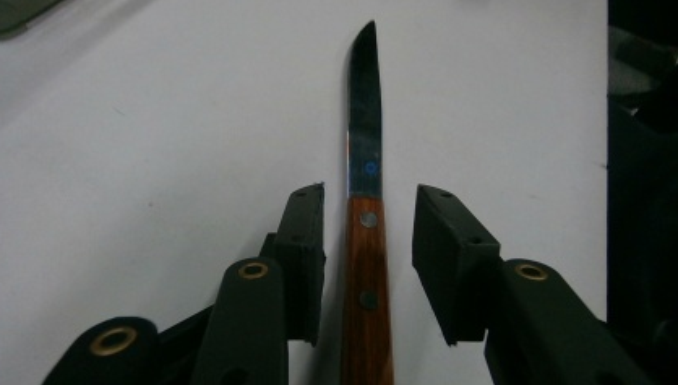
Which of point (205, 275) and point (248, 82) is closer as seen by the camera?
point (205, 275)

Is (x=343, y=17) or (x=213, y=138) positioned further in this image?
(x=343, y=17)

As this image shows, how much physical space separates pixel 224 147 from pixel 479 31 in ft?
0.528

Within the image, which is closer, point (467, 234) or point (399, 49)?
point (467, 234)

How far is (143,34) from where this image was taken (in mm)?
166

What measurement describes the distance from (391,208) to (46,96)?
0.147 metres

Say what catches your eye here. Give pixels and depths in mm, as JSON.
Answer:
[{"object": "knife", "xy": [367, 265], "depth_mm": 103}]

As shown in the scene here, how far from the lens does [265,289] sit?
0.206ft

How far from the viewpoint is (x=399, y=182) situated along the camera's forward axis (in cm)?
14.4

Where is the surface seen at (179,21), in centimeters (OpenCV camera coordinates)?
(-8.0, -8.5, 17.4)

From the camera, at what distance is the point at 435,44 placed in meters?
0.192

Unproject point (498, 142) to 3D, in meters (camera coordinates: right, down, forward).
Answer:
(0.074, -0.023, 0.163)

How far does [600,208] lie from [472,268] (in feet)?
0.386

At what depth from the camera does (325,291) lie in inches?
4.68

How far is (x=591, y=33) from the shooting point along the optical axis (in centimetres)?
21.8

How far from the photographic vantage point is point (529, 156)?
16.1cm

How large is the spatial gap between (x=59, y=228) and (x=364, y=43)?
151mm

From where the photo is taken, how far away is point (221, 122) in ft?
0.483
